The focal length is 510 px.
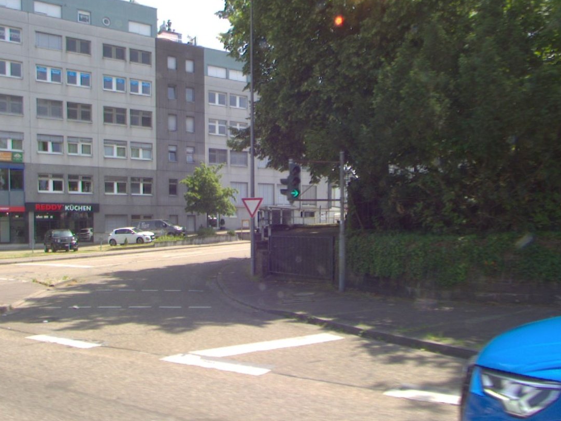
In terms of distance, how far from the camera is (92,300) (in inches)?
504

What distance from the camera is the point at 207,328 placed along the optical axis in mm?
8747

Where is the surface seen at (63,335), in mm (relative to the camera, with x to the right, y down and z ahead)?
(-3612, 1993, 8148)

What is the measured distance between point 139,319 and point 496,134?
7.52 meters

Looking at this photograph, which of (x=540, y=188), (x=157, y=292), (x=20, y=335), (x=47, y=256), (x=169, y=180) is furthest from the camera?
(x=169, y=180)

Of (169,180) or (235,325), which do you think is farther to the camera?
(169,180)

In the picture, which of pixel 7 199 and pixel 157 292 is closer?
pixel 157 292

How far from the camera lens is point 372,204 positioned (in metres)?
15.0

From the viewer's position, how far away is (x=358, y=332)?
820cm

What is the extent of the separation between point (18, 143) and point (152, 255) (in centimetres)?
2050

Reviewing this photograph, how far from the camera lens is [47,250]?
37.8 meters

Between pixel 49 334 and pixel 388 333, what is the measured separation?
217 inches

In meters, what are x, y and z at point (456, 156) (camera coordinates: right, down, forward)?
(3.56, -1.04, 10.69)

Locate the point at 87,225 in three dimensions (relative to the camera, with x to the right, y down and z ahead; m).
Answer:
(-18.35, 1.32, 47.09)

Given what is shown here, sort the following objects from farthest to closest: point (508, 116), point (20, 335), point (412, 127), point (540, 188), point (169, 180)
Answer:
point (169, 180), point (540, 188), point (412, 127), point (508, 116), point (20, 335)

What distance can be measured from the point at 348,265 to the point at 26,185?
127ft

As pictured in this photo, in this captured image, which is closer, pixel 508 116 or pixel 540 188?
pixel 508 116

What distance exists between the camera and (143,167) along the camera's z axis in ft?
165

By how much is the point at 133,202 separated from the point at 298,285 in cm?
3753

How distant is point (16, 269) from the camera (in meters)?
23.9

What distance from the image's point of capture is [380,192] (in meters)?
13.1

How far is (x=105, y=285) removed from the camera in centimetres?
1676

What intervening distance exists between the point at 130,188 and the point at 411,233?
1602 inches
